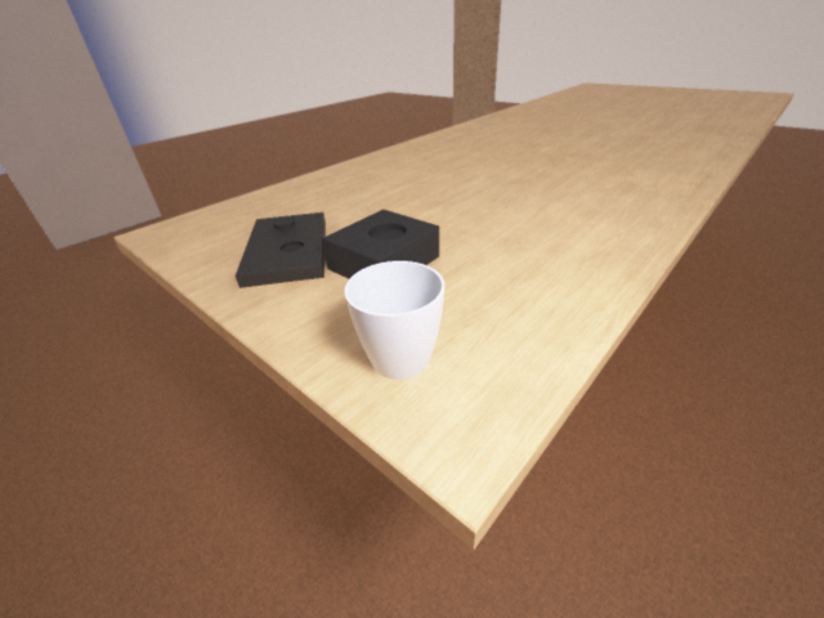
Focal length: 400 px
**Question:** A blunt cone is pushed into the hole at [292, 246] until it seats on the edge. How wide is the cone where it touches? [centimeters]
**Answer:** 3

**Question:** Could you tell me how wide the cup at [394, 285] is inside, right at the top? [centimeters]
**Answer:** 8

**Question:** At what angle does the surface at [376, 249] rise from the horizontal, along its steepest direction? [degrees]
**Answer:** 0

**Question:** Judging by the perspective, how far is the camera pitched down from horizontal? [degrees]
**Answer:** 36

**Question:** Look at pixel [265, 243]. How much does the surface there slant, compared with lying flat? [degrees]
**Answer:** 0

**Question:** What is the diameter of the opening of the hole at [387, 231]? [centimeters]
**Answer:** 5

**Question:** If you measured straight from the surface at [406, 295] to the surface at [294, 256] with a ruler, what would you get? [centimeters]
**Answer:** 22

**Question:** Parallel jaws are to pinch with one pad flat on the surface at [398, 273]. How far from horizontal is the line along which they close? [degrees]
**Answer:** 4

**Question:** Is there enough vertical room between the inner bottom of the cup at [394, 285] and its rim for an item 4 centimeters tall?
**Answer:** yes

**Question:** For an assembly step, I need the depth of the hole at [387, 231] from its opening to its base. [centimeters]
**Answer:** 1

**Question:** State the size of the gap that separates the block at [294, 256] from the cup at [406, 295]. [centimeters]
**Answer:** 16

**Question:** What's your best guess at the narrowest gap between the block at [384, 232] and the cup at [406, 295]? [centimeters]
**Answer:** 8

